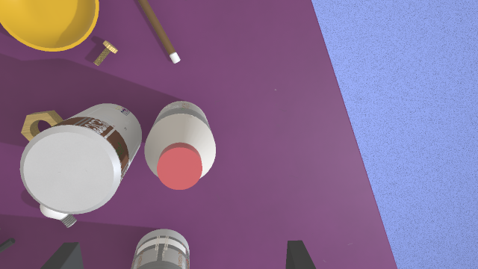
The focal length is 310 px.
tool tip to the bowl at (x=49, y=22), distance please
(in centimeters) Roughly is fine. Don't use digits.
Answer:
twenty-eight centimetres
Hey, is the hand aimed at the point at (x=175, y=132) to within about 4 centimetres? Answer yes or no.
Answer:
yes
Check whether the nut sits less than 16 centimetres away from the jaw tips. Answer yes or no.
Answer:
no
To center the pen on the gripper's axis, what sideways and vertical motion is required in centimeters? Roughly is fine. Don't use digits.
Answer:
five centimetres left; nine centimetres up
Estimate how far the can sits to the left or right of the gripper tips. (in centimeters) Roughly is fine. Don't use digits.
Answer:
eight centimetres left
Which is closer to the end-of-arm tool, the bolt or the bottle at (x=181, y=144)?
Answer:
the bottle
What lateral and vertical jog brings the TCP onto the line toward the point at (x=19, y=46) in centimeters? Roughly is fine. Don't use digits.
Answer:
eighteen centimetres left; seven centimetres up
